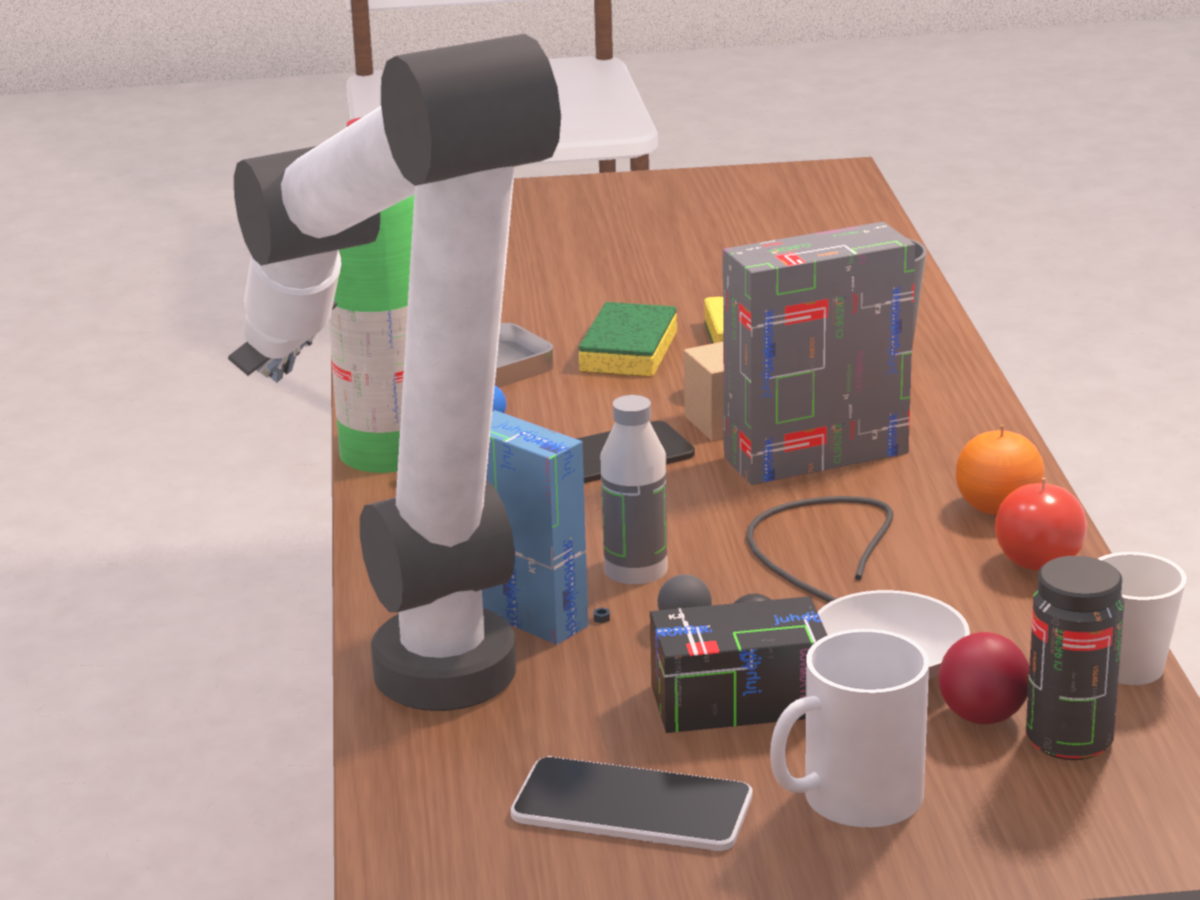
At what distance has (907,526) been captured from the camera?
205.6 centimetres

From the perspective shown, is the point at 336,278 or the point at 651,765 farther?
the point at 336,278

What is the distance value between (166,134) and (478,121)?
3628mm

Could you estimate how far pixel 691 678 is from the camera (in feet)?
5.78

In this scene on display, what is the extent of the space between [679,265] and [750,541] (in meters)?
0.63

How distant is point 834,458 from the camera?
215.2cm

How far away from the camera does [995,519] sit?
198.1cm

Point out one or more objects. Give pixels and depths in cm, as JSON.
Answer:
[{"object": "mug", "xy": [860, 728], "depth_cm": 163.4}, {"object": "jar", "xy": [1074, 657], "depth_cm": 169.1}]

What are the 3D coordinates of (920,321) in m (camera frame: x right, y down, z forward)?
(0.320, -0.128, 2.443)

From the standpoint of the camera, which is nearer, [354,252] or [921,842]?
[921,842]

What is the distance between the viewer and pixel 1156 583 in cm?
183.7

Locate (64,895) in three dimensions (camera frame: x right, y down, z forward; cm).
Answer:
(-59.1, 49.2, 269.7)

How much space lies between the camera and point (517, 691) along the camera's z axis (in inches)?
72.36

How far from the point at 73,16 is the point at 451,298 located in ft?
12.65

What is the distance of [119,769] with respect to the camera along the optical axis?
291.9 centimetres

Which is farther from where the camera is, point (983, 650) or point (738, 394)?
point (738, 394)

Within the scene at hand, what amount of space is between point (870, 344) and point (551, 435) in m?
0.38

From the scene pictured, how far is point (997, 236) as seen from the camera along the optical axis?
14.408 ft
